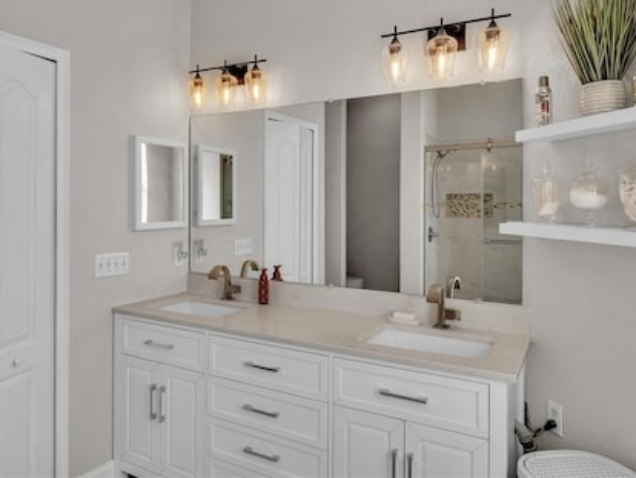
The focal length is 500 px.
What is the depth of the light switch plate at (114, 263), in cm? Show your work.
Opposite edges: (94, 266), (129, 263)
Physical size ≈ 18.3 cm
Size in pixels = √((129 - 94)² + (266 - 263)²) = 35 px
Distance = focal length · physical size / size in pixels = 500 · 18.3 / 35 = 261.4 cm
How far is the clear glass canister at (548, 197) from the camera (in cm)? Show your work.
Opposite edges: (543, 167), (549, 221)
Physical size ≈ 20.0 cm
Size in pixels = √((549 - 543)² + (221 - 167)²) = 54 px
Distance = focal length · physical size / size in pixels = 500 · 20.0 / 54 = 185.2 cm
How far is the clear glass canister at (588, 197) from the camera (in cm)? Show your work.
Opposite edges: (588, 162), (592, 225)
Physical size ≈ 21.2 cm
Size in pixels = √((592 - 588)² + (225 - 162)²) = 63 px
Distance = focal length · physical size / size in pixels = 500 · 21.2 / 63 = 168.3 cm
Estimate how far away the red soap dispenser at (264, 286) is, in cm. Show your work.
Opposite edges: (263, 267), (263, 305)
Physical size ≈ 20.3 cm
Size in pixels = 305 - 267 = 38 px
Distance = focal length · physical size / size in pixels = 500 · 20.3 / 38 = 267.1 cm
